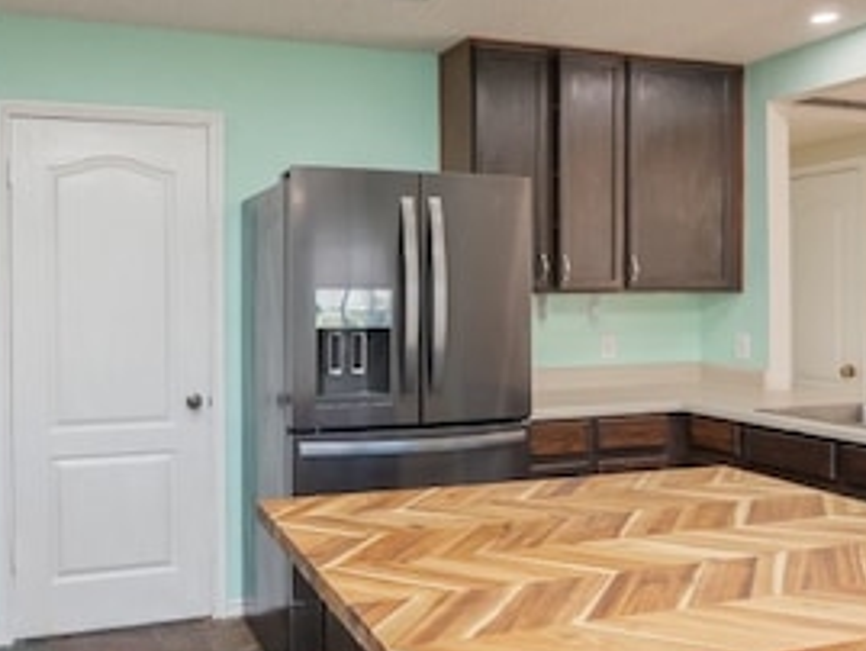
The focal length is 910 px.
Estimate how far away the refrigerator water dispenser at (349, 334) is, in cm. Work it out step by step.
Opposite edges: (354, 285), (354, 396)
Actual span ≈ 38.5 cm
Apparent span = 396 − 285 = 111 px
Distance from the camera = focal length × actual span ÷ apparent span = 910 × 38.5 ÷ 111 = 315.6 cm
